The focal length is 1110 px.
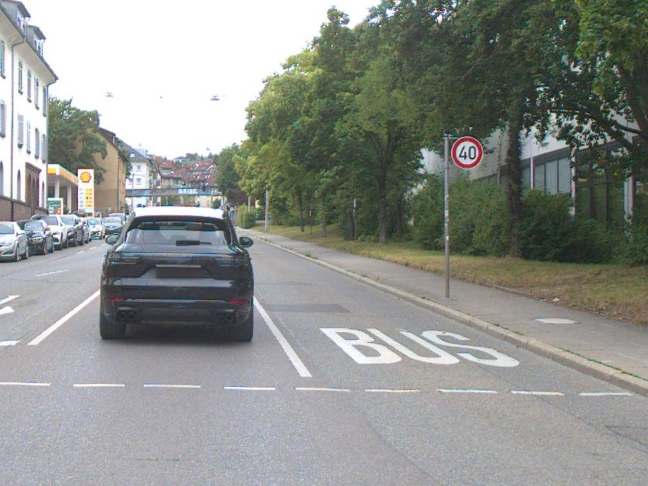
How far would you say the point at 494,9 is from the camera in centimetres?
2203

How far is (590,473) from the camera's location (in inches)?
285

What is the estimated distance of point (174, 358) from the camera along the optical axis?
501 inches

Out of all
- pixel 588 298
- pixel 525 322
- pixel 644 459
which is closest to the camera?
pixel 644 459

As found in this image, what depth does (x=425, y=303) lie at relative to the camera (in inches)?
836

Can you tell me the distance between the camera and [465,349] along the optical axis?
47.8 ft

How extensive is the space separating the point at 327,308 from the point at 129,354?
7737mm

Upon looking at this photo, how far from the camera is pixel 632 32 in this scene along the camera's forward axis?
1588 centimetres

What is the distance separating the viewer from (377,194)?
46906 mm

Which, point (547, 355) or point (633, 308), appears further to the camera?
point (633, 308)

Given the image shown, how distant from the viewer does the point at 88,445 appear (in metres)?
7.60

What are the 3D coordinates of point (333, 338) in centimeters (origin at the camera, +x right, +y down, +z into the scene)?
(12, 124, 1529)

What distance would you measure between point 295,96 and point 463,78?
99.1ft

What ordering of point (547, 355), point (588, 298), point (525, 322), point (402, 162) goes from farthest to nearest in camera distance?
point (402, 162) > point (588, 298) > point (525, 322) > point (547, 355)

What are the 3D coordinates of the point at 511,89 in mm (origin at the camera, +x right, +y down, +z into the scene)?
(4231, -3321, 25643)

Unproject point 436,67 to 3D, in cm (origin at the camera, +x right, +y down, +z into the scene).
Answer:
(256, -380, 2555)

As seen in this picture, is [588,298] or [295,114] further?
[295,114]

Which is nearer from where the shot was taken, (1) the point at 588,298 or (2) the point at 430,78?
(1) the point at 588,298

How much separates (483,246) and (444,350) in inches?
810

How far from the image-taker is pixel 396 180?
5073 cm

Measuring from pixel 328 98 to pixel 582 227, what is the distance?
14388mm

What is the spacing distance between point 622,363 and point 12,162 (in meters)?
54.3

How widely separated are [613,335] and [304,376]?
533 cm
